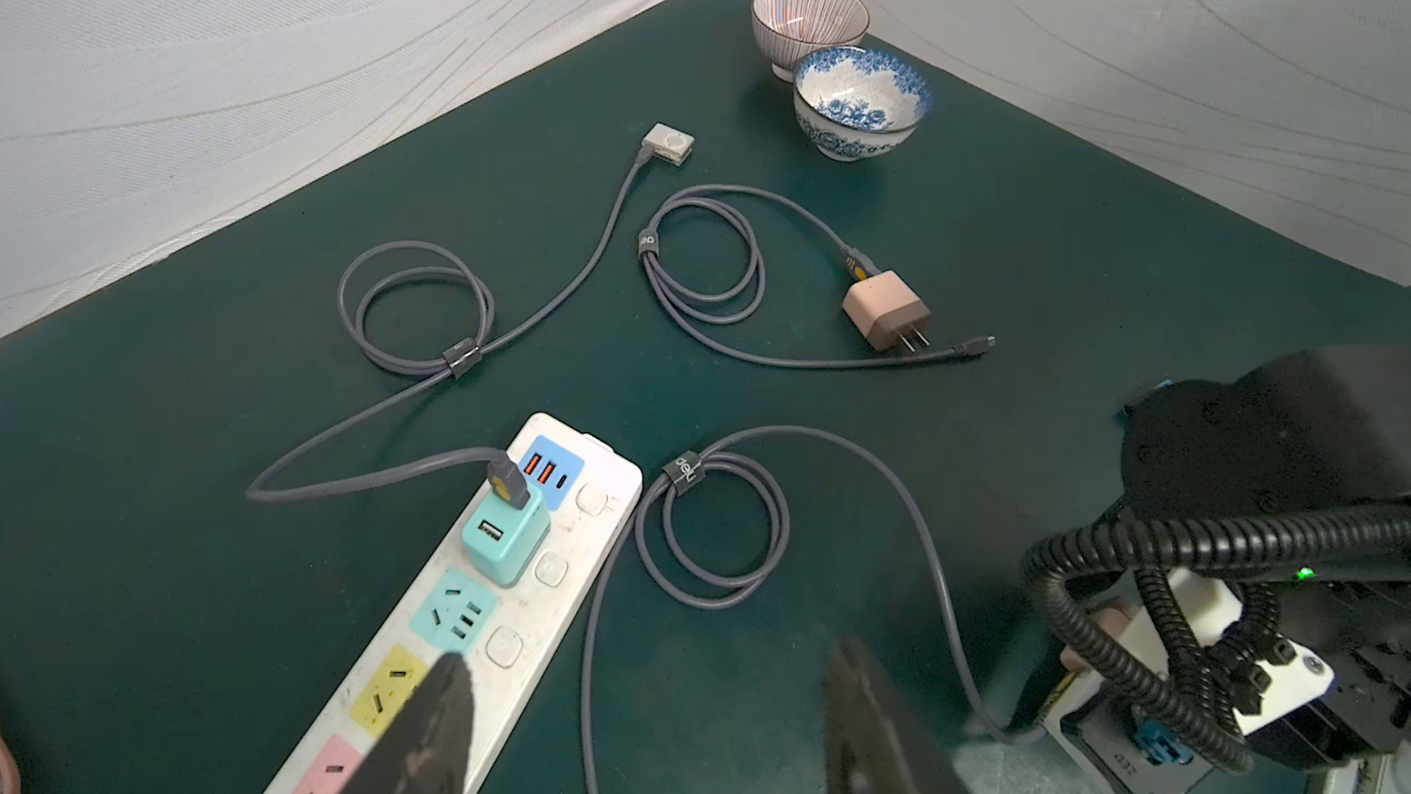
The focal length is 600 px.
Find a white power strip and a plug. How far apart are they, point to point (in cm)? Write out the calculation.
White power strip: at (456, 609), depth ≈ 30.6 cm
Plug: at (890, 315), depth ≈ 42.1 cm
Offset in the image plane ≈ 31.0 cm
Depth offset = 42.1 - 30.6 = 11.5 cm
Straight-line distance = sqrt(offset in the image plane^2 + depth offset^2) = sqrt(31.0^2 + 11.5^2) = 33.1 cm
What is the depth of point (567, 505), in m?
0.337
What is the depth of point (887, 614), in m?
0.337
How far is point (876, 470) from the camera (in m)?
0.385
